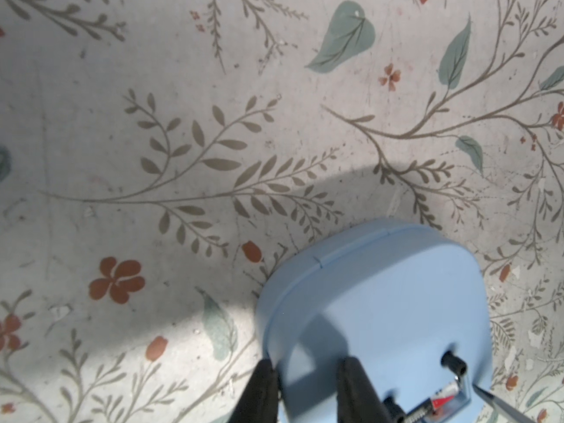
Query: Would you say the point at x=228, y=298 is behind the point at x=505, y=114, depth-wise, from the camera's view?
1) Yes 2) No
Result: 2
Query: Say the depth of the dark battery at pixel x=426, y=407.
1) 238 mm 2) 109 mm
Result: 2
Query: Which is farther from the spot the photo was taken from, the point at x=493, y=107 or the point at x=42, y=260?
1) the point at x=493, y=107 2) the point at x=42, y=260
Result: 1
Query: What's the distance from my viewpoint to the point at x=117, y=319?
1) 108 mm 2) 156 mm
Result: 1
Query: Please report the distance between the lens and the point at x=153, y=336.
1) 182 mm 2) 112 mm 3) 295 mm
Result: 2
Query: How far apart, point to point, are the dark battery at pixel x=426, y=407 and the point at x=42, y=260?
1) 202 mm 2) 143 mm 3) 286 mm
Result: 2
